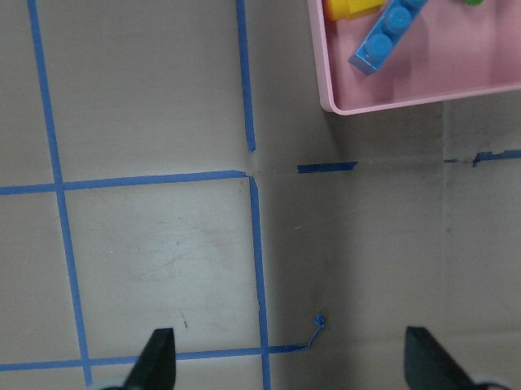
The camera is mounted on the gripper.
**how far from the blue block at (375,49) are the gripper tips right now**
326 mm

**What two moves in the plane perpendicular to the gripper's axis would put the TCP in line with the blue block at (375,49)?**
right: 102 mm, up: 182 mm

